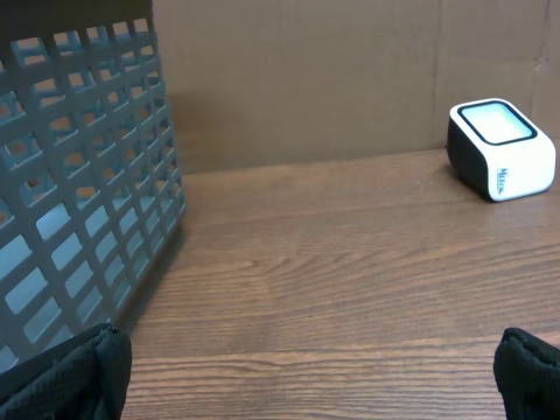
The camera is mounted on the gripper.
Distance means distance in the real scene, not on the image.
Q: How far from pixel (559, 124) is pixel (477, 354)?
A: 47.0 cm
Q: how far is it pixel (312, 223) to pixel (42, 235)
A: 28.5 cm
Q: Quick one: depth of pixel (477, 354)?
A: 26.7 cm
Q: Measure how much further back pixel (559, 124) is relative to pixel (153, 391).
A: 26.2 cm
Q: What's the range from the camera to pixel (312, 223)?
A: 45.7 cm
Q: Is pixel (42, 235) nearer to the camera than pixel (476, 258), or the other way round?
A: Pixel (42, 235)
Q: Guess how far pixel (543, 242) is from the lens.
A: 35.8 cm
